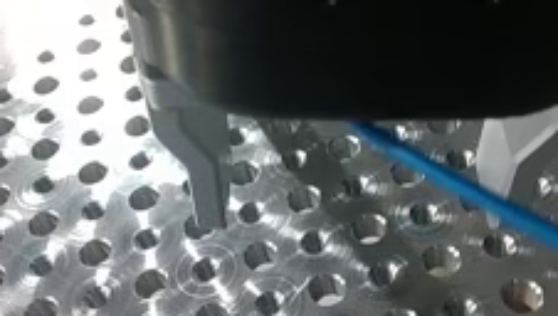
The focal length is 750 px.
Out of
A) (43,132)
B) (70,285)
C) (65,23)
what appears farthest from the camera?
(65,23)

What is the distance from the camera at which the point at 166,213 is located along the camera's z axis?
0.669 ft

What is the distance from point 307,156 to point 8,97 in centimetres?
10.4

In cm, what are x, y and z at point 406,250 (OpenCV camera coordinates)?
(3.1, 2.3, 18.3)

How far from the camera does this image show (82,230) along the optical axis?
205 mm

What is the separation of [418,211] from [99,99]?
10.8cm

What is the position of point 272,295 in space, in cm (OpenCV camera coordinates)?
(-0.2, 3.3, 18.2)

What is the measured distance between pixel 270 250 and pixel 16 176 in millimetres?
84

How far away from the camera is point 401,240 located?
185 millimetres

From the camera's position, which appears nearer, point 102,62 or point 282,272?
point 282,272

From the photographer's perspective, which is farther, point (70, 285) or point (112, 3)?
point (112, 3)

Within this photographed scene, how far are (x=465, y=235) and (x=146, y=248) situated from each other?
8.2 centimetres

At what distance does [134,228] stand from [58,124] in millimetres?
52

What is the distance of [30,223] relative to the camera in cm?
21.1

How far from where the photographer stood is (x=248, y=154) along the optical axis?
0.21 metres

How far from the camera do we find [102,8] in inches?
10.54

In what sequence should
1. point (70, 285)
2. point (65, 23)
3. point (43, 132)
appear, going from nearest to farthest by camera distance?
point (70, 285), point (43, 132), point (65, 23)

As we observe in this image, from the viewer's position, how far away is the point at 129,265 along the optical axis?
19.5cm

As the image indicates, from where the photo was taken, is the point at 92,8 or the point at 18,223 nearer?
the point at 18,223

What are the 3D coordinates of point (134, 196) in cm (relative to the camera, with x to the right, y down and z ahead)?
(-4.0, 1.1, 21.1)

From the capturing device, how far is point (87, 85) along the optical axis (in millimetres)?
243

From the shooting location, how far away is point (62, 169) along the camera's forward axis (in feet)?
0.73

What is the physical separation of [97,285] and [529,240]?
108 mm
